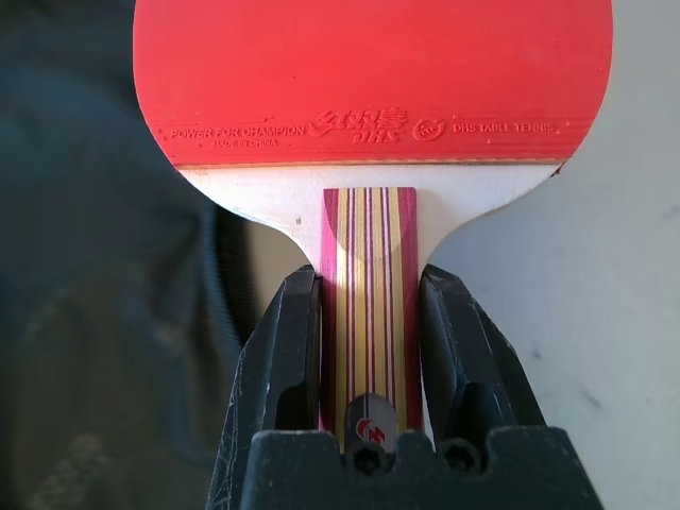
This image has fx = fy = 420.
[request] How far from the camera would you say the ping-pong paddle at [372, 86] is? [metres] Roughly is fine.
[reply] about 0.12 metres
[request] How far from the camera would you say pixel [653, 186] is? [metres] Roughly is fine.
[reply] about 0.17 metres
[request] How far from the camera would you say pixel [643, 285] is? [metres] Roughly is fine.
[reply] about 0.16 metres
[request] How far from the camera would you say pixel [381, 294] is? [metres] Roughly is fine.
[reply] about 0.11 metres
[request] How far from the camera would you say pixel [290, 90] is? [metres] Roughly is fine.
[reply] about 0.12 metres
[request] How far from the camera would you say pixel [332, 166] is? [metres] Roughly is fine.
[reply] about 0.12 metres
